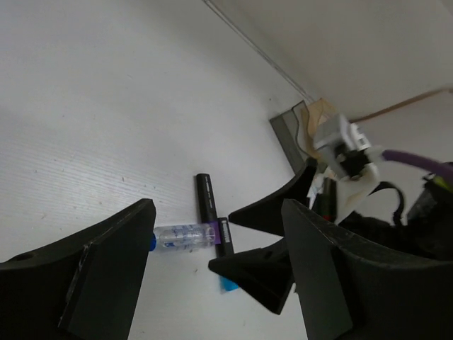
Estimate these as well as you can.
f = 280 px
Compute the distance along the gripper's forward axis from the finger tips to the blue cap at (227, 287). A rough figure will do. ~0.04 m
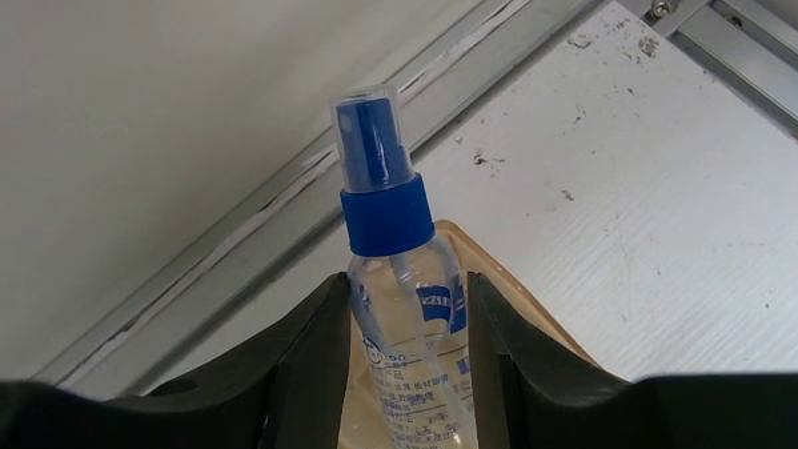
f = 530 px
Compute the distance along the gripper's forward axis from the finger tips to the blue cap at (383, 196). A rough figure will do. ~0.01 m
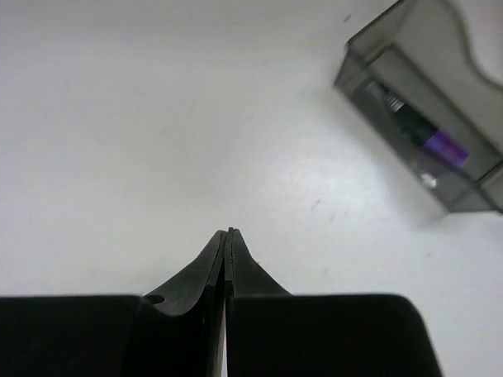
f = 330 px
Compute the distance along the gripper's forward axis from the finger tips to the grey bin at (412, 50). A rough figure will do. ~0.21 m
